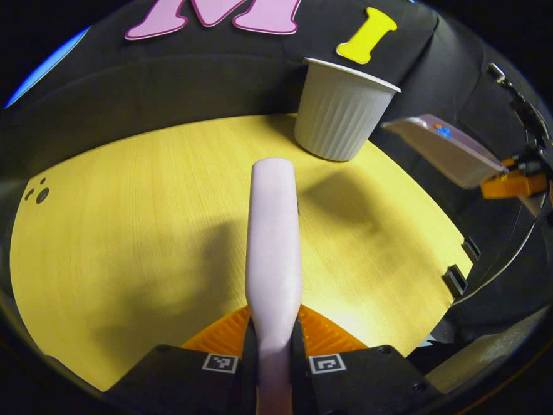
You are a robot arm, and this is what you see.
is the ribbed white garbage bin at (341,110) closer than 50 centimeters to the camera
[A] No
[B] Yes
B
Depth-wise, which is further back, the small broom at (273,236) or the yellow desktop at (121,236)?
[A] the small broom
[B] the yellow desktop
B
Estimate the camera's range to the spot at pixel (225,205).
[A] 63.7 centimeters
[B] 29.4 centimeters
B
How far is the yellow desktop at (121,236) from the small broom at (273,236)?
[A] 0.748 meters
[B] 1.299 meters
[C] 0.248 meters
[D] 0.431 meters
C
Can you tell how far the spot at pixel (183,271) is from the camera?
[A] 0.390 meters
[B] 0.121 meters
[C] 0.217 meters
C
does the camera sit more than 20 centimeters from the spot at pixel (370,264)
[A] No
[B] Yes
B
